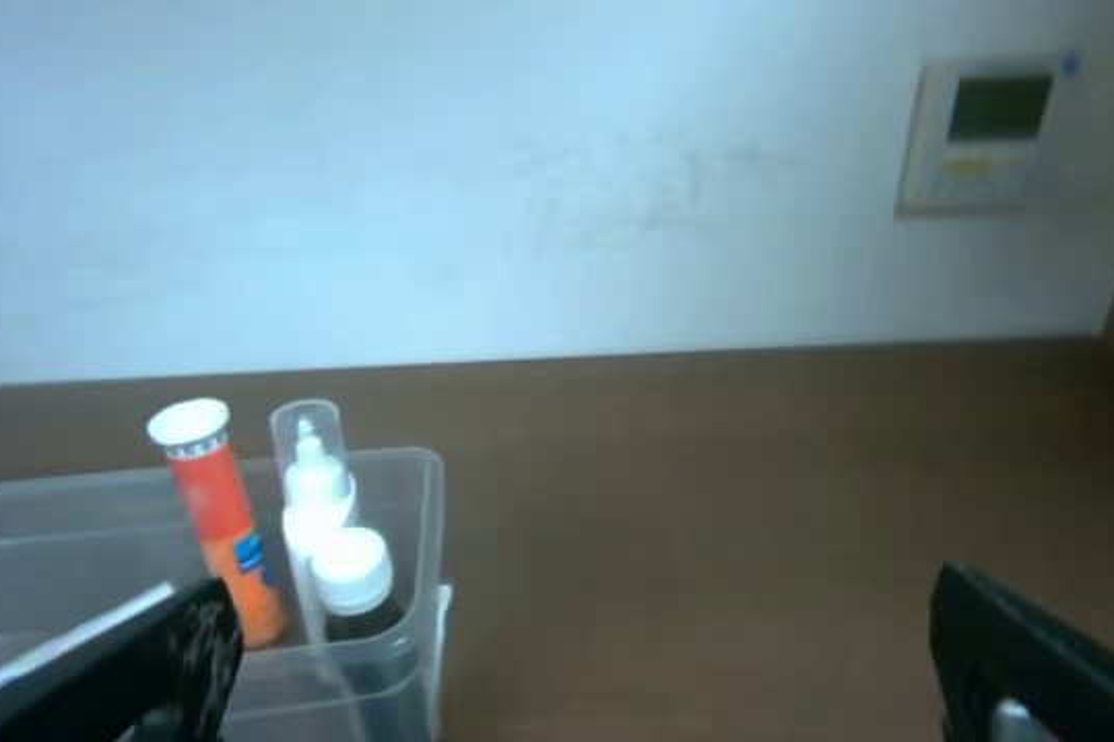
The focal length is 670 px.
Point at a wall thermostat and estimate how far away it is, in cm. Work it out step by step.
Pixel: (991, 102)
Endpoints: (988, 62), (988, 207)
Apparent span = 207 - 62 = 145 px
Actual span ≈ 12.2 cm
Distance from the camera = focal length · actual span / apparent span = 670 · 12.2 / 145 = 56.4 cm
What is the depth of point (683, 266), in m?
0.63
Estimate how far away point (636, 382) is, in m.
0.61
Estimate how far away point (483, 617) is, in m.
0.37
